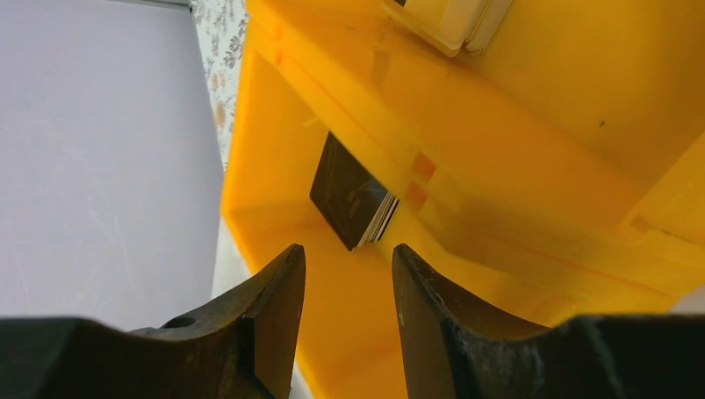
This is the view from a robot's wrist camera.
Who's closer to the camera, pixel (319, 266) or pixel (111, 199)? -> pixel (319, 266)
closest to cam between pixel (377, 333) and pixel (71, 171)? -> pixel (377, 333)
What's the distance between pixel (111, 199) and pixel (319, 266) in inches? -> 15.3 inches
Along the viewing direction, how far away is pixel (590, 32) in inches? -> 5.1 inches
